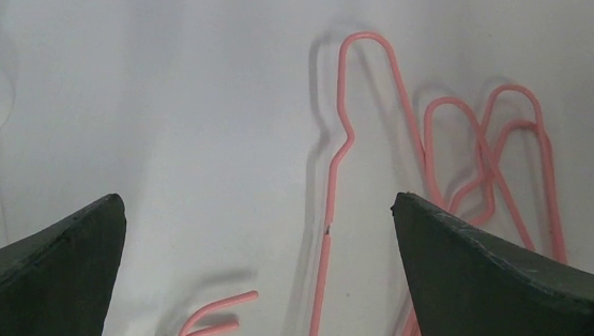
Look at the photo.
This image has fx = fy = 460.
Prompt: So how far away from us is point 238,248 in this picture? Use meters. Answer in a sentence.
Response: The camera is separated from point 238,248 by 0.256 m.

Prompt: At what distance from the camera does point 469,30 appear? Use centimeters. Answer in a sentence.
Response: The distance from the camera to point 469,30 is 33.6 cm.

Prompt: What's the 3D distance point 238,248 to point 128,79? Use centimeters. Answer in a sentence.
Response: Point 238,248 and point 128,79 sit about 12.3 cm from each other.

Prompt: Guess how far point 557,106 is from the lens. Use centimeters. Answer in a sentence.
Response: Looking through the camera, point 557,106 is about 32.9 cm away.

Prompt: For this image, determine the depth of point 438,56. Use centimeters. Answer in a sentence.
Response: Point 438,56 sits 32.3 cm from the camera.

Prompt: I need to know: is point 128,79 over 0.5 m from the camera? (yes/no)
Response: no

